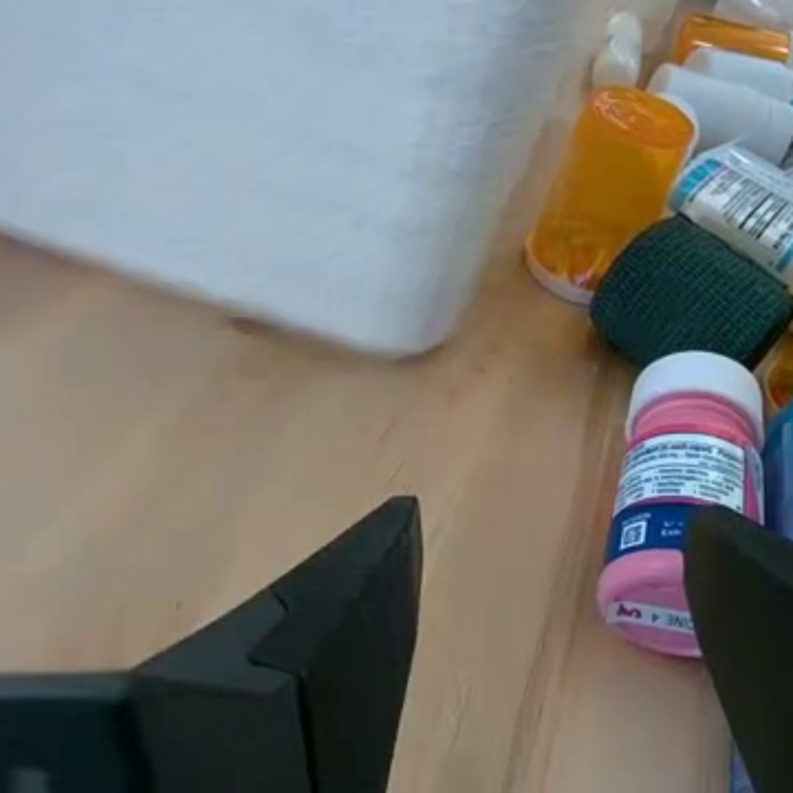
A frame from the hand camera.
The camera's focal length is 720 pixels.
How far into the scene is the pink bottle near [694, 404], counting from the camera?
[a] 0.057 m
[b] 0.365 m
[c] 0.196 m
[d] 0.105 m
Answer:
c
does the dark green roll fall within 0.2 m of gripper tips
[a] No
[b] Yes
Answer:
b
Does the extended centerline of the gripper come within 0.02 m of the pink bottle?
[a] No
[b] Yes
Answer:
a
